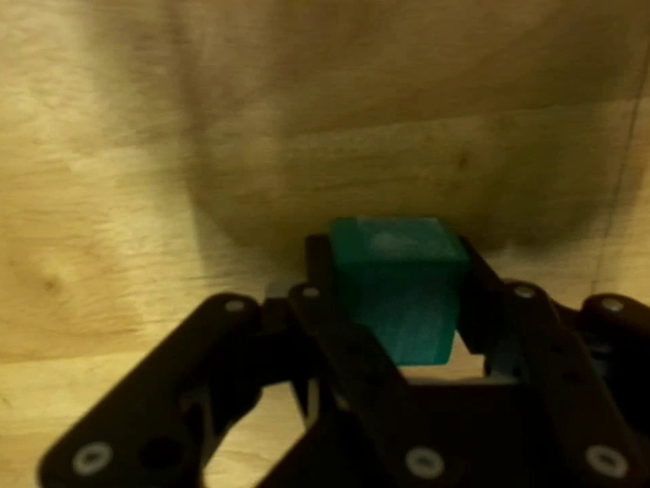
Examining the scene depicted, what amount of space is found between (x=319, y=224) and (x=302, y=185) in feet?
0.050

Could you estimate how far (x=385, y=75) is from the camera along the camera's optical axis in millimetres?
148

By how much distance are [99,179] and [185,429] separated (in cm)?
10.1

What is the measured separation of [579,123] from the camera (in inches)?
6.26

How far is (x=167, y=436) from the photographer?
0.263 feet

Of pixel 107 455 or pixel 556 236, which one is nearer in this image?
pixel 107 455

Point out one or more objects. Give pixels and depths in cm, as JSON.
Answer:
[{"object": "green block", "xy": [407, 308], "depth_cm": 14.7}]

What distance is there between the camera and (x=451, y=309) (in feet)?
0.487

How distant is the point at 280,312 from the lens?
12.4 centimetres

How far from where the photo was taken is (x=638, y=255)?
0.598ft

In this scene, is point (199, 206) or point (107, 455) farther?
point (199, 206)

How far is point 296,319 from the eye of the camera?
0.114 metres

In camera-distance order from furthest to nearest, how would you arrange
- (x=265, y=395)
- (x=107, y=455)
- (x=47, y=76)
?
1. (x=265, y=395)
2. (x=47, y=76)
3. (x=107, y=455)

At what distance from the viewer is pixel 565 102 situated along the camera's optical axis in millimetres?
156

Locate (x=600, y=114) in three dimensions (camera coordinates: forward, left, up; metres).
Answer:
(0.158, -0.085, 0.040)

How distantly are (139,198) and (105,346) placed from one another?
0.207ft

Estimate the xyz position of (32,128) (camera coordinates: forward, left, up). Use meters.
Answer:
(0.146, 0.088, 0.035)
